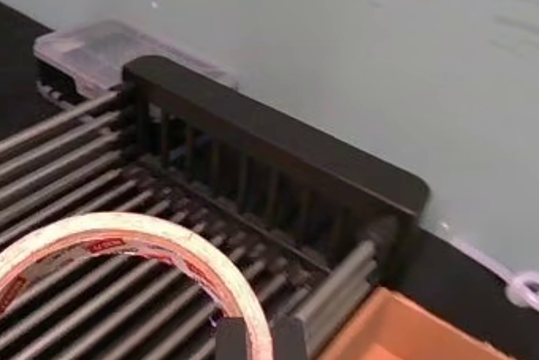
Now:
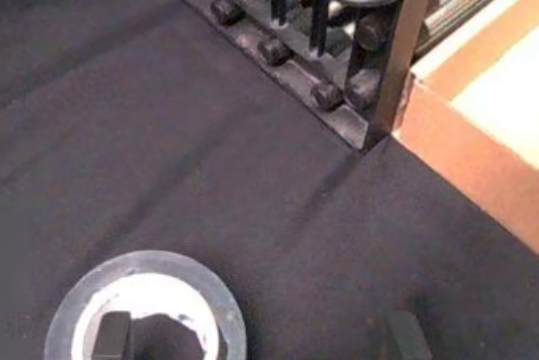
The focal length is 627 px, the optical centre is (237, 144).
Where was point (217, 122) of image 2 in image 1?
out of view
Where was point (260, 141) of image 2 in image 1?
out of view
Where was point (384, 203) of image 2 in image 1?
out of view
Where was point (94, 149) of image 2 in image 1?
out of view
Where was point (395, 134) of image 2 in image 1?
out of view
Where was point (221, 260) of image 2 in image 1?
out of view
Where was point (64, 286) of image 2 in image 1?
out of view
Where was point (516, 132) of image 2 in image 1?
out of view
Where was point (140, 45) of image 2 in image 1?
out of view
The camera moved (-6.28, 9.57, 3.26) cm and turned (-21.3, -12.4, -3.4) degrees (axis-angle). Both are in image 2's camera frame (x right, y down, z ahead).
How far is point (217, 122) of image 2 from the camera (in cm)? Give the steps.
Same point in image 1: out of view, so can't triangulate
Depth ≈ 25.5 cm
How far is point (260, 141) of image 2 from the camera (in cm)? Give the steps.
Same point in image 1: out of view, so can't triangulate
Depth ≈ 24.9 cm
